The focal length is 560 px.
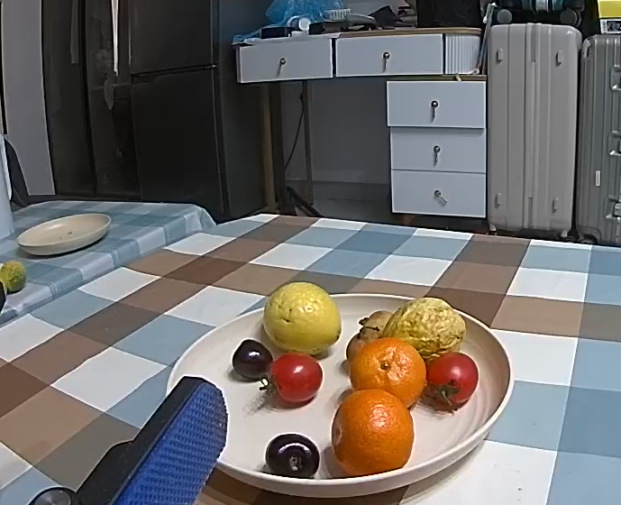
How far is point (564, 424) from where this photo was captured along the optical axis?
0.899 feet

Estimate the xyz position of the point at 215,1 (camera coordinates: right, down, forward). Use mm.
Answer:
(-435, -1003, 2088)

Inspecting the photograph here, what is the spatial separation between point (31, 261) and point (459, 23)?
5.079 ft

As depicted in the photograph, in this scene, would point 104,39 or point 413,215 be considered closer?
point 413,215

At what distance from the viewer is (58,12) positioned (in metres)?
2.661

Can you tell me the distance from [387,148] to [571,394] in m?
2.211

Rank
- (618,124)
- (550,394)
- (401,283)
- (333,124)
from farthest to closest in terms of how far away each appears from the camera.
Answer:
(333,124), (618,124), (401,283), (550,394)

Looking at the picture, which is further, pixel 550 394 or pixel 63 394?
pixel 63 394

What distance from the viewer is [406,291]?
1.557 ft

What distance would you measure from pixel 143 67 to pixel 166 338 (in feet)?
7.401

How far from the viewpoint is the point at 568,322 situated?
1.262ft

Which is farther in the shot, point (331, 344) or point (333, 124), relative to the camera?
point (333, 124)

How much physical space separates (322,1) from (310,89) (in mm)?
424

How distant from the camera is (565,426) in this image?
0.893ft

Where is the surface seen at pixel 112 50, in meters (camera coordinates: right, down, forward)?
(-1.045, -0.972, 2.530)

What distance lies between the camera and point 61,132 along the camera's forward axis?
2906 millimetres

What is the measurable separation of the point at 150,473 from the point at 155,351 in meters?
0.340

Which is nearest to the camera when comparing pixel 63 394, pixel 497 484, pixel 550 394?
pixel 497 484

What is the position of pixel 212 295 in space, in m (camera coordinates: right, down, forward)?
(-0.092, 0.039, 0.508)

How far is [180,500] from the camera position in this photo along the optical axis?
0.093 m

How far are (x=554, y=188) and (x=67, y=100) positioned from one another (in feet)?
8.332

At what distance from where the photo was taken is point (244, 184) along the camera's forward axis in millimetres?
2410

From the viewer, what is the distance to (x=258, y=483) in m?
0.236
